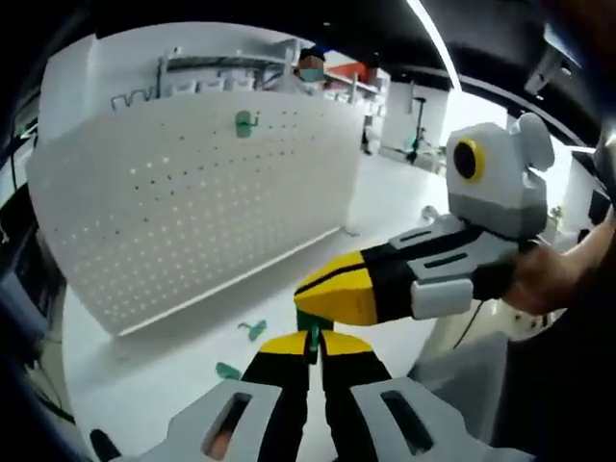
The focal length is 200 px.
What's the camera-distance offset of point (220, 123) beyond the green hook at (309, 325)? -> Approximately 12.5 cm.
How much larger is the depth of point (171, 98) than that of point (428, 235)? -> About 5.5 cm.
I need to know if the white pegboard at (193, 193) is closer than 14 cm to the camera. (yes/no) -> No
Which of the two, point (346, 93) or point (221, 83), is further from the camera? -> Point (346, 93) is more distant.
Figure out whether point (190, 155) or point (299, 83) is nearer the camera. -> Point (190, 155) sits closer.
